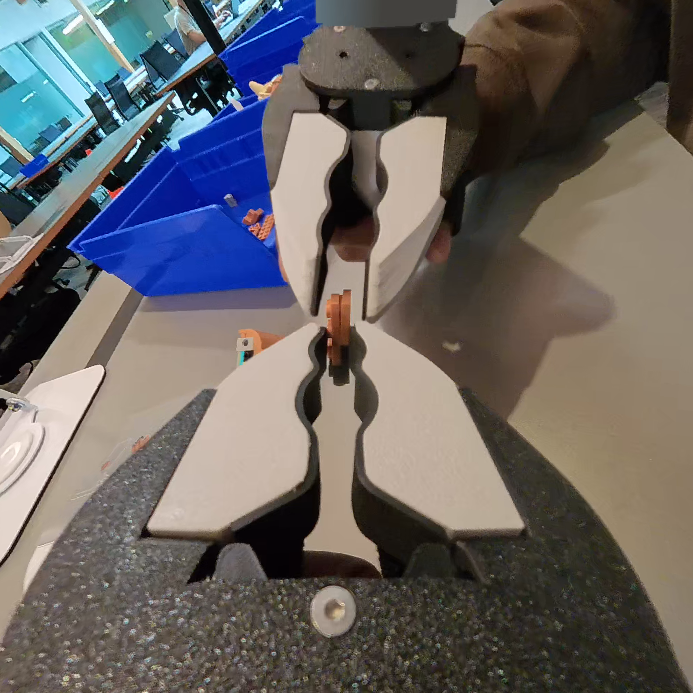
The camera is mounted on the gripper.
Would the spot at pixel <671, 28> be more than 10 centimetres from the camera in this shot? Reply YES or NO.
YES
Camera distance of the spot at pixel <272, 447>, in cm?
7.8 centimetres
What's the depth to the spot at pixel <333, 113>, in cm?
17.1 centimetres
The spot at pixel <39, 448> is how far from the camera, in cm?
39.0 centimetres
How far away does the spot at pixel <588, 116> sit from the point where this was shot, in cm?
28.2 centimetres
